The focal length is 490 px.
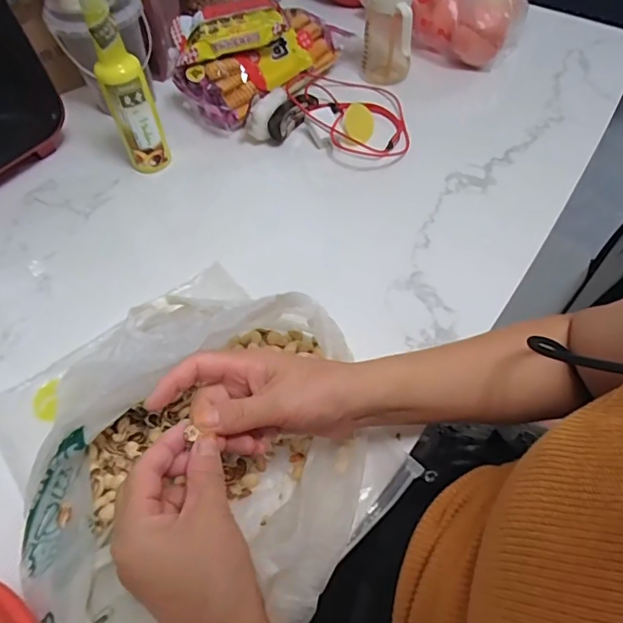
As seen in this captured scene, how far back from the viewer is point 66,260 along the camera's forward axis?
56.5 centimetres

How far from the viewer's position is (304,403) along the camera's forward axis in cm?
32.9

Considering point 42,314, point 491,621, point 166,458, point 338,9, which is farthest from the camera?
point 338,9

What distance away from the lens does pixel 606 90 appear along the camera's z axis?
694mm

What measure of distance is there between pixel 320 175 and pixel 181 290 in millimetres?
235

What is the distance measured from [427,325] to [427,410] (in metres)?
0.134

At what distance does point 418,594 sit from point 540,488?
0.427 feet

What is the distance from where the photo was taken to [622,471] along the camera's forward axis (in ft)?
0.756

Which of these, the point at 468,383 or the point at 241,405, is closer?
the point at 241,405

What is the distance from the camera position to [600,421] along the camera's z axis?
0.840 ft

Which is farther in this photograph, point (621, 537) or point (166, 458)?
point (166, 458)

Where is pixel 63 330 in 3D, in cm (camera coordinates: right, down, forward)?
(-25.1, 1.7, 51.0)

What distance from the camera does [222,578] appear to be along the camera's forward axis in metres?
0.261

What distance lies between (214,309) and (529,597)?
295 mm

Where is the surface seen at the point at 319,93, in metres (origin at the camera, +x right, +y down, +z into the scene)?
(0.012, -0.321, 0.692)

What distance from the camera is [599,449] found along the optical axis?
0.809 feet

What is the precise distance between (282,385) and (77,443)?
0.161 m

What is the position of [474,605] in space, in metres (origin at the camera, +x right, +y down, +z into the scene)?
(0.085, 0.152, 0.268)

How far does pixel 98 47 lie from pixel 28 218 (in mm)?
226

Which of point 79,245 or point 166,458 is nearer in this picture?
point 166,458

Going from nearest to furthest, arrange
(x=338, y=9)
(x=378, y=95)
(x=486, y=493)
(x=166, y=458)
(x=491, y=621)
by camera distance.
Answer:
(x=491, y=621), (x=166, y=458), (x=486, y=493), (x=378, y=95), (x=338, y=9)

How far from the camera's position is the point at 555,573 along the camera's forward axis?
0.236 metres

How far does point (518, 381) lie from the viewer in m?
0.370
